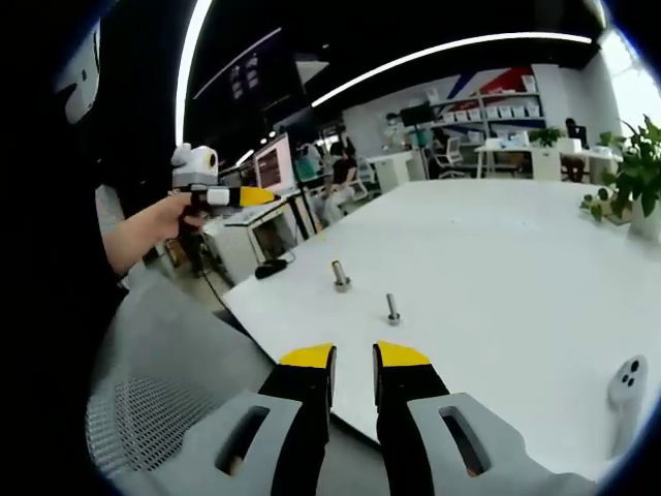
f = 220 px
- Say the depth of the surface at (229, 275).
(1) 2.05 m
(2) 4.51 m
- 1
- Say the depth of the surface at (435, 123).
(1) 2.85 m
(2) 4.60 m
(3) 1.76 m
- 2
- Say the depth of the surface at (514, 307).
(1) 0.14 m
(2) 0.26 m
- 2
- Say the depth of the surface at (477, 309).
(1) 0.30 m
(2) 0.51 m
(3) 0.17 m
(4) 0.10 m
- 1
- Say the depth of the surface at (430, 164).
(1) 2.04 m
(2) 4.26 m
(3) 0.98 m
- 2
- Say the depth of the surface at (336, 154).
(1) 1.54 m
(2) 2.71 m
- 2
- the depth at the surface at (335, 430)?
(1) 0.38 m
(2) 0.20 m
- 2
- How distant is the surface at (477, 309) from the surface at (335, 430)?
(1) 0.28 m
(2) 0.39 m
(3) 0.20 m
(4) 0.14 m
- 1
